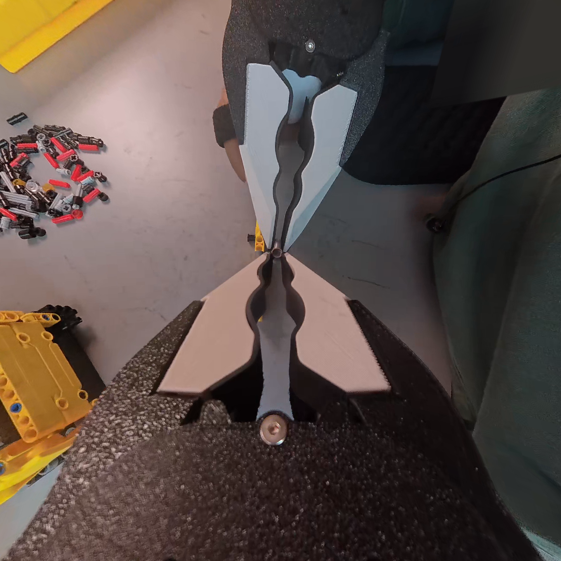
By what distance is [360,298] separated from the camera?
221 mm

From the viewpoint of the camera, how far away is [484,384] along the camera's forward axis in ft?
0.566

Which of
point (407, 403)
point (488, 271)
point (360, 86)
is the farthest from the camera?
point (488, 271)

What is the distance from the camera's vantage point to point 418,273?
0.752 ft

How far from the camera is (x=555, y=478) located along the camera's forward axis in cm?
13.3

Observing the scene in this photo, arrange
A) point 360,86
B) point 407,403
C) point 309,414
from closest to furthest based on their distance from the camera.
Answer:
point 407,403 < point 360,86 < point 309,414

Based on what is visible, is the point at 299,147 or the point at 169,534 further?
the point at 299,147

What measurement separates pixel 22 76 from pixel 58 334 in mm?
262

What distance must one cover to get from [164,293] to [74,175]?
13.8cm

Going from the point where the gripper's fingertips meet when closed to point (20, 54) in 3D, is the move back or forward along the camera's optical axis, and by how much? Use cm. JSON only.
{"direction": "forward", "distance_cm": 7.1}

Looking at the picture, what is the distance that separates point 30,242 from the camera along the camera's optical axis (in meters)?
0.208

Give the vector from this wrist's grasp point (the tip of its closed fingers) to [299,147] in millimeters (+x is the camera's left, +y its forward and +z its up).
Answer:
(-19, 90, 122)

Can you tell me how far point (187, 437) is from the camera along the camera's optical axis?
0.166 ft

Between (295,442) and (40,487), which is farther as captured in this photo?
(40,487)

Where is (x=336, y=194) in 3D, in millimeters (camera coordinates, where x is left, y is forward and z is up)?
(-57, 237, 87)

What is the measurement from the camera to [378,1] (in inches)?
4.86

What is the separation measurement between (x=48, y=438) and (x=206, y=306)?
0.460 ft

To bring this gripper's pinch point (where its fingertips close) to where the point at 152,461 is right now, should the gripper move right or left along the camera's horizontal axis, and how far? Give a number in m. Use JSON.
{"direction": "left", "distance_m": 0.026}

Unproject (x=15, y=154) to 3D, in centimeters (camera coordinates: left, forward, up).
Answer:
(24.5, 21.7, 11.6)

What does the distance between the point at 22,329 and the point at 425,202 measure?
345 millimetres

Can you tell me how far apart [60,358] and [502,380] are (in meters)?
0.297

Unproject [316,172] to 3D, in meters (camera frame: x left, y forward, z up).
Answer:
(-0.022, 0.144, 0.066)

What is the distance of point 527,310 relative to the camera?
141mm

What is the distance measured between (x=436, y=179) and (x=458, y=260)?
0.337 ft

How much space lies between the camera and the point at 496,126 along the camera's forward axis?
0.171 metres

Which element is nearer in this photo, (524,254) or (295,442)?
(295,442)

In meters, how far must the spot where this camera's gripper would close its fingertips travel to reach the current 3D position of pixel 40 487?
0.250
